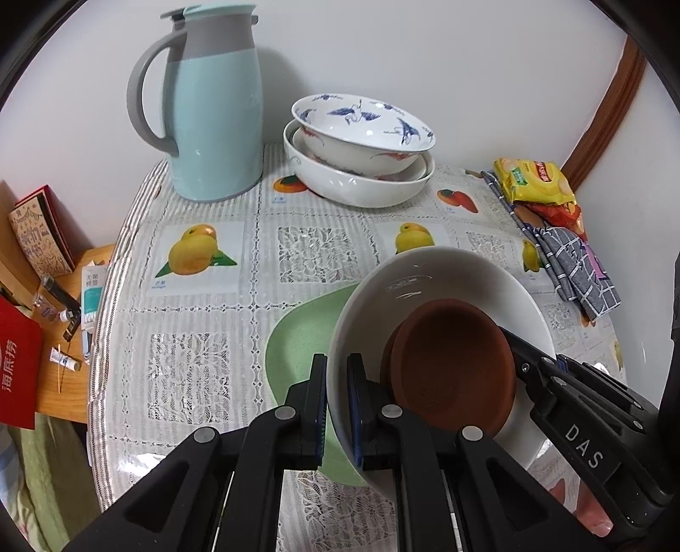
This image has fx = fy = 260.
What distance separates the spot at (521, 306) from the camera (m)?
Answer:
0.12 m
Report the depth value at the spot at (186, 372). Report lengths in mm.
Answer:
184 mm
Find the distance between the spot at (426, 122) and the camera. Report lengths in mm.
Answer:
374 mm
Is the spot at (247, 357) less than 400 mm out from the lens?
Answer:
yes
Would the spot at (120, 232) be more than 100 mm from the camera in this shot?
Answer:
yes
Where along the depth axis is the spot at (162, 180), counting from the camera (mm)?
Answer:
287 mm
